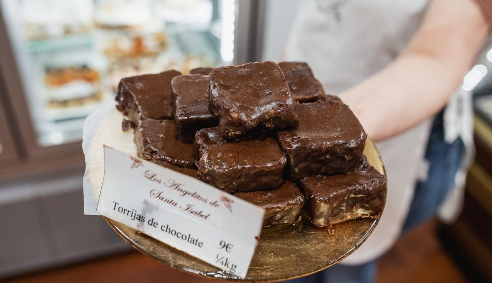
**Question:** Say the depth of the white paper label @ column 181, row 211. (Unit: inches)
**Answer:** 15.5 in.

**Question:** Let me check the distance from the white paper label @ column 181, row 211 to the surface at column 322, row 143. (Unit: inches)
**Answer:** 4.2 in.

**Question:** The surface at column 152, row 112 is how far from the camera? (Unit: inches)
**Answer:** 18.9 in.

**Question:** Estimate how far from the lens the surface at column 251, row 135 is. (Unit: inches)
**Answer:** 17.2 in.

**Question:** What depth does the camera see the surface at column 322, row 143 at? (Unit: inches)
**Answer:** 16.7 in.

**Question:** How far does the camera sit from the surface at column 274, row 178? (Unit: inches)
**Answer:** 16.7 in.

